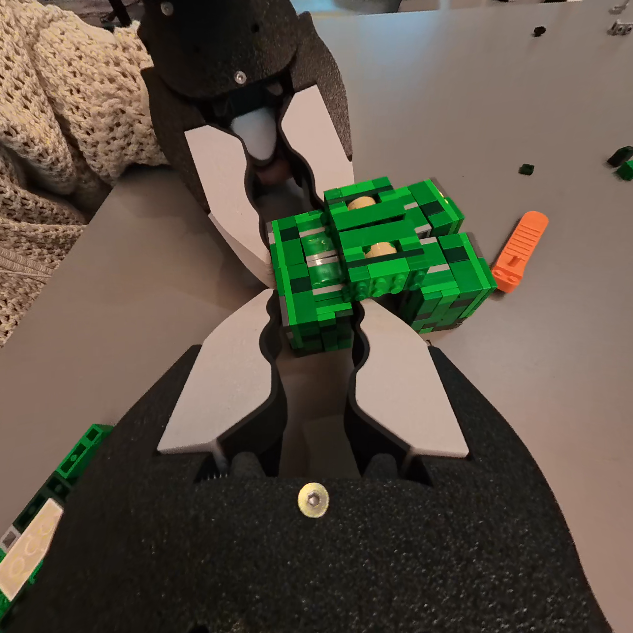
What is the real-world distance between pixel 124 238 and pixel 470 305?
25.7 cm

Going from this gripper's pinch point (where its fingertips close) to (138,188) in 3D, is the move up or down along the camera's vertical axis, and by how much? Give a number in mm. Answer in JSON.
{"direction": "up", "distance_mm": 108}

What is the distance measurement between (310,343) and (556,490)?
0.436 feet

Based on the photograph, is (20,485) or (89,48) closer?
(20,485)

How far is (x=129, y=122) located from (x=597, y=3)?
0.521 m

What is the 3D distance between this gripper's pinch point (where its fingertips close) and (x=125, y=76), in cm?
23.8

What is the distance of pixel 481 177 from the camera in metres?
0.209

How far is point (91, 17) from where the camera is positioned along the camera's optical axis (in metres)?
2.520

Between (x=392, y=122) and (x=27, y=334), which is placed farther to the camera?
(x=392, y=122)

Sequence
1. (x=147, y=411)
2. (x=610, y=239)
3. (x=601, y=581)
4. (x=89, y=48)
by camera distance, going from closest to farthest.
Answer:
1. (x=147, y=411)
2. (x=601, y=581)
3. (x=610, y=239)
4. (x=89, y=48)

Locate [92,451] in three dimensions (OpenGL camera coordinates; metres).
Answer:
(-0.115, -0.070, -0.137)

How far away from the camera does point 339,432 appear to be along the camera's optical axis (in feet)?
0.466

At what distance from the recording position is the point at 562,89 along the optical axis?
0.245 m

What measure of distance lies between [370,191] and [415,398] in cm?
9.8

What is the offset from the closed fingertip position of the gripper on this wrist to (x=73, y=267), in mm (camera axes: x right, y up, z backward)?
(-193, 29, -68)

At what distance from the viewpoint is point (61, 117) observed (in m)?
0.223

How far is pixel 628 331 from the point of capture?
14.9cm

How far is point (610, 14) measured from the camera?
11.43 inches

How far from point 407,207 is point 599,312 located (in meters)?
0.130

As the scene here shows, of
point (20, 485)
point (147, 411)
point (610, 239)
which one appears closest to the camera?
point (147, 411)

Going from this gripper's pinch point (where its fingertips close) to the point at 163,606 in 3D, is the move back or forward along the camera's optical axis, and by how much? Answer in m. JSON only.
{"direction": "back", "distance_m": 0.105}

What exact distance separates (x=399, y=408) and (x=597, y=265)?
0.192 meters

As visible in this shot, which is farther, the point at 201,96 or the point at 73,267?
the point at 73,267

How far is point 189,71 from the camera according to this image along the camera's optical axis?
5.02 inches

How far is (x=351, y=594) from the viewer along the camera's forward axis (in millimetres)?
39

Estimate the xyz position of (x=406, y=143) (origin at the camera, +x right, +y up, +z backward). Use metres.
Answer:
(0.079, 0.153, -0.235)

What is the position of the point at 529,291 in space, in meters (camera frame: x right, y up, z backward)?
(0.132, 0.015, -0.165)
